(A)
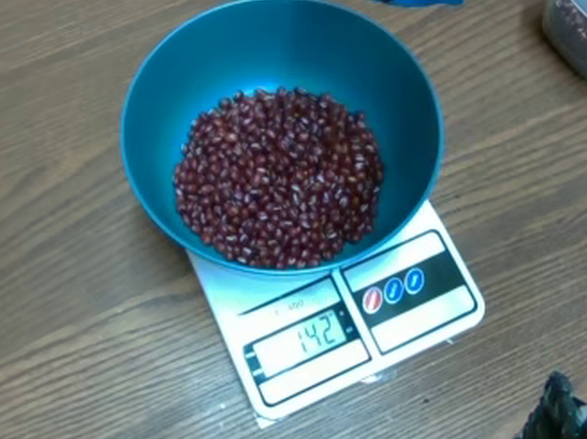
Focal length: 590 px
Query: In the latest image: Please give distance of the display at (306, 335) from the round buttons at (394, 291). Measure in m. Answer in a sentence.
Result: Going straight from the display at (306, 335) to the round buttons at (394, 291) covers 0.060 meters.
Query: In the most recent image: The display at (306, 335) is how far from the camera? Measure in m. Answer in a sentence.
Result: In camera coordinates, the display at (306, 335) has a depth of 0.345 meters.
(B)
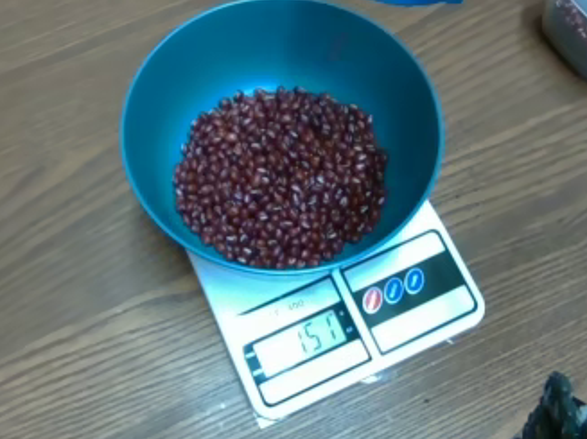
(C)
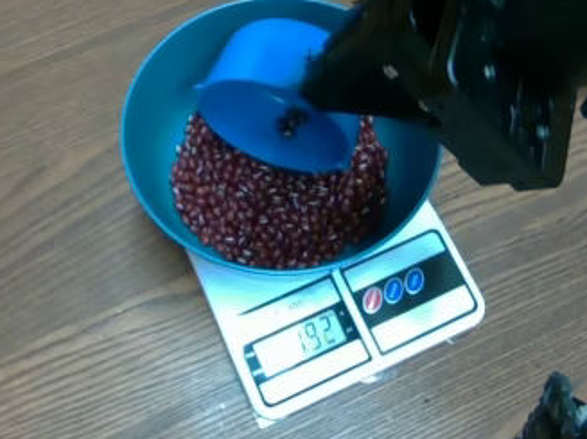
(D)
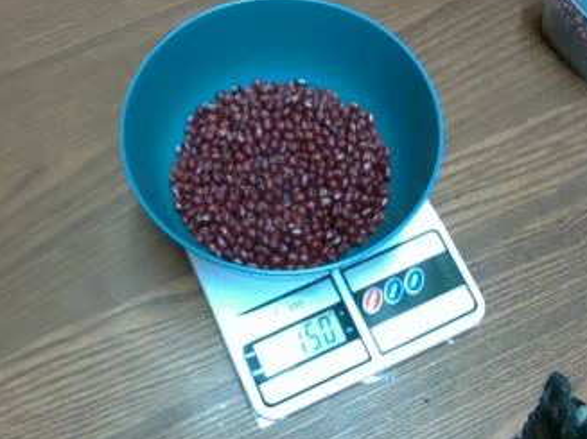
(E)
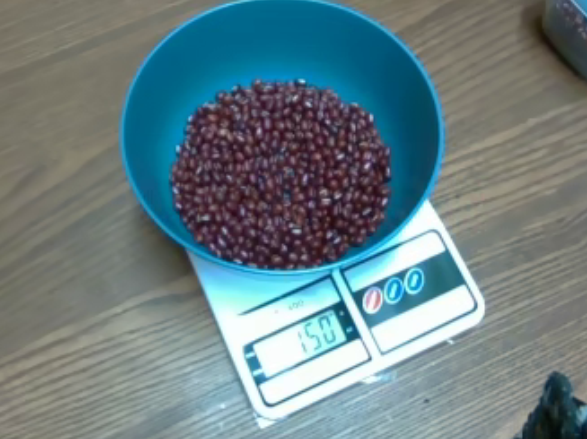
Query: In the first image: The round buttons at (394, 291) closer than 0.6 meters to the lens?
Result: yes
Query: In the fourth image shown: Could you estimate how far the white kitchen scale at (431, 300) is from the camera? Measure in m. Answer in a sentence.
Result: In camera coordinates, the white kitchen scale at (431, 300) has a depth of 0.357 meters.
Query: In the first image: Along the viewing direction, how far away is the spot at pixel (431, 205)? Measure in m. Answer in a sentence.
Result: Along the camera's viewing axis, the spot at pixel (431, 205) is 0.376 meters out.
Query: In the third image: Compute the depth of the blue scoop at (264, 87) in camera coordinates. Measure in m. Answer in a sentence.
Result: The camera sees the blue scoop at (264, 87) at a depth of 0.273 meters.
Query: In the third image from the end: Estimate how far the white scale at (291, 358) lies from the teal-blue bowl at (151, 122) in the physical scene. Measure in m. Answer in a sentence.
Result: Going straight from the teal-blue bowl at (151, 122) to the white scale at (291, 358) covers 0.158 meters.
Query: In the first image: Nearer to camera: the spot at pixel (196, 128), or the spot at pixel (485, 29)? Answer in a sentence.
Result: Out of the spot at pixel (196, 128) and the spot at pixel (485, 29), closest to the camera is the spot at pixel (196, 128).
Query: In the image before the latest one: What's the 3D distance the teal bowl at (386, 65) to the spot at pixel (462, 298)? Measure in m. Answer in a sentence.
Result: distance from the teal bowl at (386, 65) to the spot at pixel (462, 298) is roughly 0.146 meters
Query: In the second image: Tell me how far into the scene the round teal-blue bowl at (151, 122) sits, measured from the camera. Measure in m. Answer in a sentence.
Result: Along the camera's viewing axis, the round teal-blue bowl at (151, 122) is 0.328 meters out.
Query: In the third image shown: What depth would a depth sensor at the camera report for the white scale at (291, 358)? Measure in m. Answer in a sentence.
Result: The camera is separated from the white scale at (291, 358) by 0.340 meters.
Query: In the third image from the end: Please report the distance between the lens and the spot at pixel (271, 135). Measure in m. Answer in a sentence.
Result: From the lens, the spot at pixel (271, 135) is about 0.312 meters away.
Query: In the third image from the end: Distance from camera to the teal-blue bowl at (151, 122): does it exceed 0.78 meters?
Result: no
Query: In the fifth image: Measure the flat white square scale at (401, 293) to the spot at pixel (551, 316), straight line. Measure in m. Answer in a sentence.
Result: A string stretched from the flat white square scale at (401, 293) to the spot at pixel (551, 316) would measure 0.100 meters.
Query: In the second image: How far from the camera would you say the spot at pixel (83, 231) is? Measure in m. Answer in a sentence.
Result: The spot at pixel (83, 231) appears at a camera distance of 0.382 meters.
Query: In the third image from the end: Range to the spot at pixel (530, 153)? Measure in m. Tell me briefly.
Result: The spot at pixel (530, 153) sits 0.181 meters from the camera.
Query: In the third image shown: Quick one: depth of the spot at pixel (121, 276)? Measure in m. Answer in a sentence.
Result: Looking through the camera, the spot at pixel (121, 276) is about 0.371 meters away.
